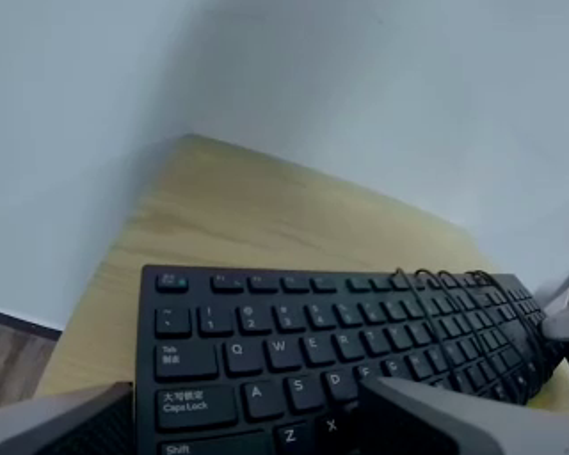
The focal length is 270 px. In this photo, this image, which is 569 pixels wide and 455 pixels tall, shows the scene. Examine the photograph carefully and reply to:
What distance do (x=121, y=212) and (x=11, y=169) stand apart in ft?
0.654

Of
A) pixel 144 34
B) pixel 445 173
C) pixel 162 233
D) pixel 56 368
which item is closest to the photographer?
pixel 56 368

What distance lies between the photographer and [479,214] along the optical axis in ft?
1.654

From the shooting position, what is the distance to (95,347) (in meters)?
0.098

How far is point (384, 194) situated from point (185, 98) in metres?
0.336

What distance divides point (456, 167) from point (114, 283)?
51.9 centimetres

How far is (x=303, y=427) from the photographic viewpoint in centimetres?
8.9

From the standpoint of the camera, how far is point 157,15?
25.2 centimetres

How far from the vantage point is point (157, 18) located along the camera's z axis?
25.4cm

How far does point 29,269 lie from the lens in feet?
1.377

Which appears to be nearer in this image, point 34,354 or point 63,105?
point 63,105

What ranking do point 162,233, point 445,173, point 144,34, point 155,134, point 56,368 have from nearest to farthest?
1. point 56,368
2. point 162,233
3. point 144,34
4. point 155,134
5. point 445,173

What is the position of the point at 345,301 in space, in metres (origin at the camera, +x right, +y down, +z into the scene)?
(0.033, 0.039, 0.139)

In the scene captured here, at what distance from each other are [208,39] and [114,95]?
0.139m

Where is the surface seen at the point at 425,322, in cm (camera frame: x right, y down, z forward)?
(8.1, 5.2, 14.0)

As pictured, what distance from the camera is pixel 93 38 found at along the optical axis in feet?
0.800

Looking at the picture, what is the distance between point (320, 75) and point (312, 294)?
11.90 inches

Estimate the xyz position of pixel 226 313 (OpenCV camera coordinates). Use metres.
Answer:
(-0.025, 0.037, 0.110)

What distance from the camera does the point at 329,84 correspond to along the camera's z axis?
13.29 inches

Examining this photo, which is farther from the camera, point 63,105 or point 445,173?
point 445,173

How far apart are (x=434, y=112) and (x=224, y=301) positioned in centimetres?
42.2

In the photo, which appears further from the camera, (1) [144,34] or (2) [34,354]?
(2) [34,354]

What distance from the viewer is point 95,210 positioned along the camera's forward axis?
1.239 ft
